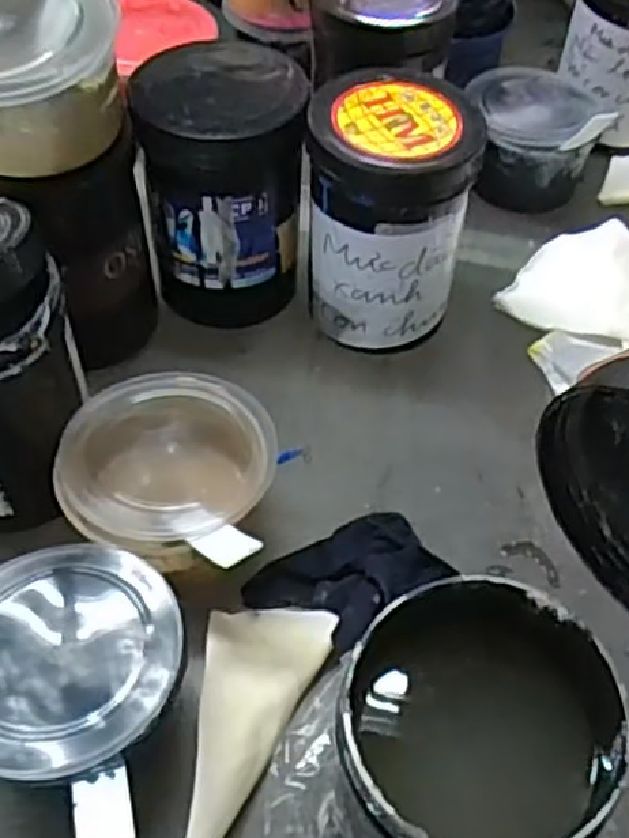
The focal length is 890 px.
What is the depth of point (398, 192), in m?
0.541
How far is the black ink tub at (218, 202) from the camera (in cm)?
59.3
